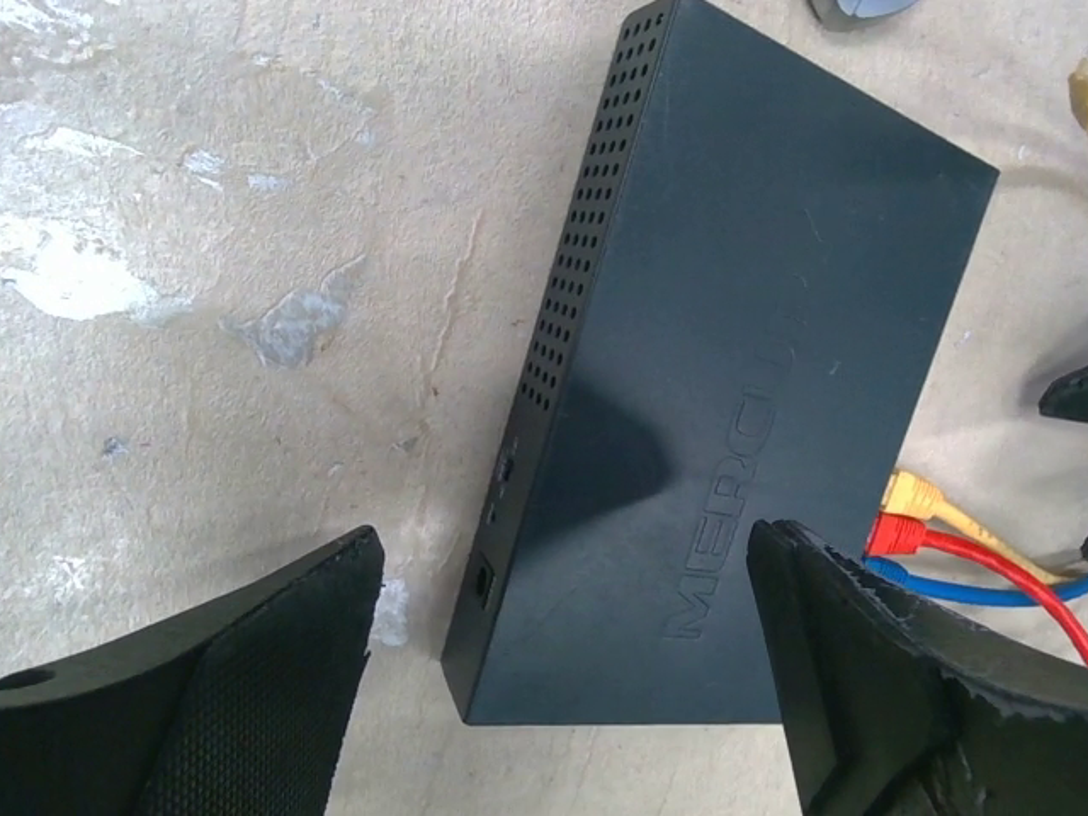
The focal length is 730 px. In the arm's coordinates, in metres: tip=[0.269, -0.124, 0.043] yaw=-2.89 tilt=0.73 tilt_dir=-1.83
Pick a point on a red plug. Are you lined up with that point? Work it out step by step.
Red plug: pixel (900, 534)
Going straight down, the gripper lands at: (561, 517)
Error right in the picture ≈ 0.110 m
Error up in the picture ≈ -0.025 m
Picture right, in the arm's axes = (cos(yaw), sin(yaw)) = (cos(-2.89), sin(-2.89)) = (-0.969, -0.249)
Picture up, in the arm's axes = (-sin(yaw), cos(yaw)) = (0.249, -0.969)
Move = error right * picture right + error up * picture up = 0.110 * (-0.969, -0.249) + (-0.025) * (0.249, -0.969) = (-0.113, -0.003) m
Goal = tip + move = (0.269, -0.124) + (-0.113, -0.003) = (0.156, -0.127) m
Length of the move = sqrt((-0.113)^2 + (-0.003)^2) = 0.113 m
Lined up (within 0.02 m)? 0.113 >= 0.02, so no
